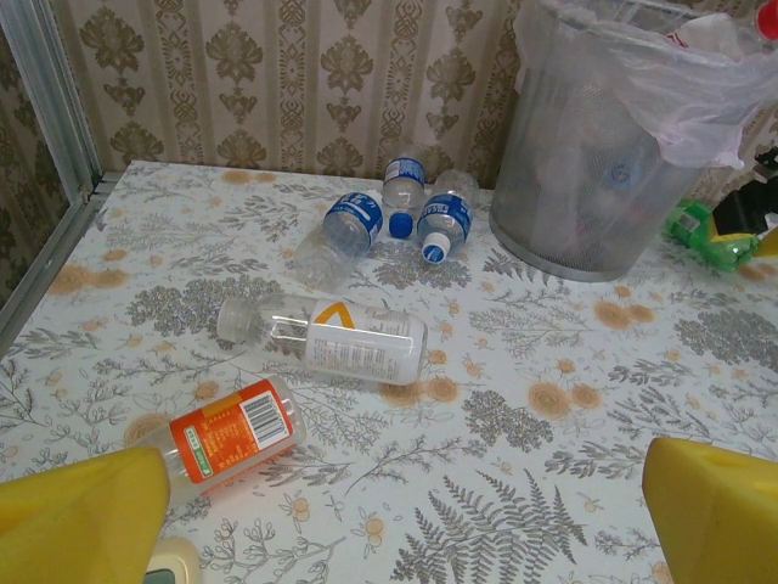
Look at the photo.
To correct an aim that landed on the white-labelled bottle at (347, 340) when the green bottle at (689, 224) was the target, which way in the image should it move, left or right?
right
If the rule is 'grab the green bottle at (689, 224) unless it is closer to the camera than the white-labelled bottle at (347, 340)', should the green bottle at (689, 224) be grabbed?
yes
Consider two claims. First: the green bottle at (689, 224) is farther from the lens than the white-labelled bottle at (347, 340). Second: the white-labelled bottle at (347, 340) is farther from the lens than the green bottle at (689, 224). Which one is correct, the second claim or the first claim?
the first claim
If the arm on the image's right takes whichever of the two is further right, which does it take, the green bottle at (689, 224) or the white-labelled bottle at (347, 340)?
the green bottle
